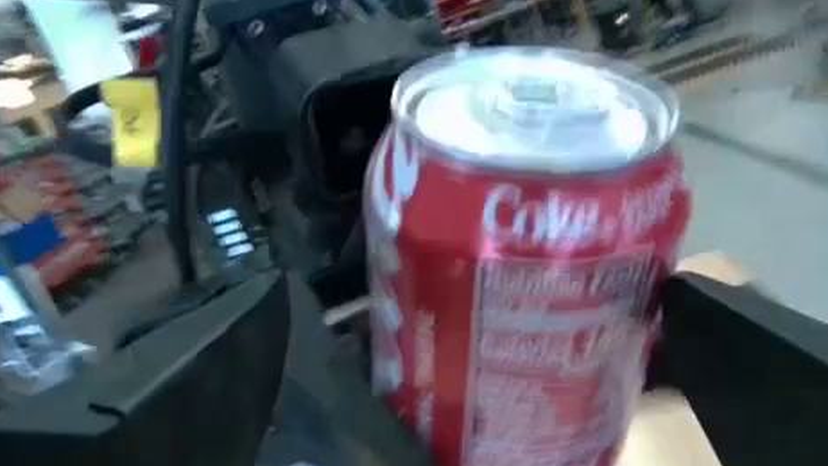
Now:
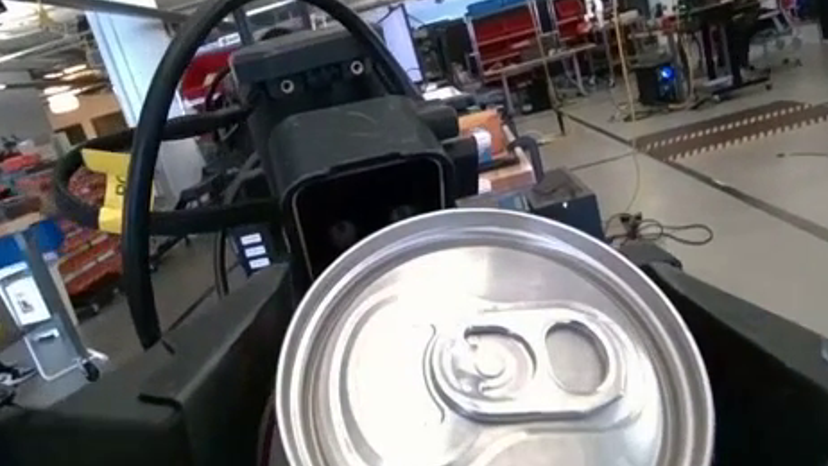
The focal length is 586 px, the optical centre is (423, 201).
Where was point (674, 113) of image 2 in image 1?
[636, 56]
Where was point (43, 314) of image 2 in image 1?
[18, 312]
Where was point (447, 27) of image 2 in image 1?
out of view
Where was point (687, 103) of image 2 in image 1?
[647, 44]
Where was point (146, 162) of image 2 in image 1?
moved
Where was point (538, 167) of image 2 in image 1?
hidden
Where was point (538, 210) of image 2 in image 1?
hidden
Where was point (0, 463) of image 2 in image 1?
on the gripper
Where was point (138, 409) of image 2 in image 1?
on the gripper
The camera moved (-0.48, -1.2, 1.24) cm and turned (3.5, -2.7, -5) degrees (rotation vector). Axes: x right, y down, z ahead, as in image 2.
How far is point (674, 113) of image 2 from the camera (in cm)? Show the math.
In image 1: (636, 56)
Lens distortion: small
With the camera's turn undone = (636, 56) rotated by (-3.5, 2.7, 5) degrees = (675, 111)
Parallax in y = 111 − 113 = -2 px, too small to triangulate
Estimated depth ≈ 536.5 cm
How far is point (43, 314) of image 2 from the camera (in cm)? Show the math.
In image 1: (18, 312)
Lens distortion: small
With the camera's turn undone = (18, 312) rotated by (-3.5, 2.7, 5) degrees = (44, 311)
Parallax in y = 311 − 314 = -3 px, too small to triangulate
Estimated depth ≈ 299.2 cm
